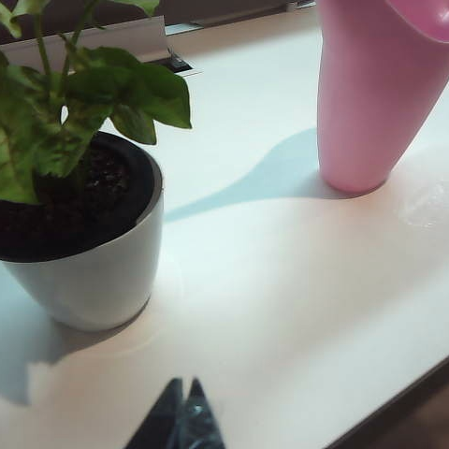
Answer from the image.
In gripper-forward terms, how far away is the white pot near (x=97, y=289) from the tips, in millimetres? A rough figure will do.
175 mm.
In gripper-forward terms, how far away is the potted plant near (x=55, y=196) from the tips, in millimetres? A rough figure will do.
197 mm.
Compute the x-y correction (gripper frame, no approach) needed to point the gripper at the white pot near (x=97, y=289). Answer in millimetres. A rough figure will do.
Left by 84 mm, then down by 106 mm.
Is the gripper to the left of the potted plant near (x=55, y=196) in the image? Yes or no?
No.
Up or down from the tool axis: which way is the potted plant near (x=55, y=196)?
Down.
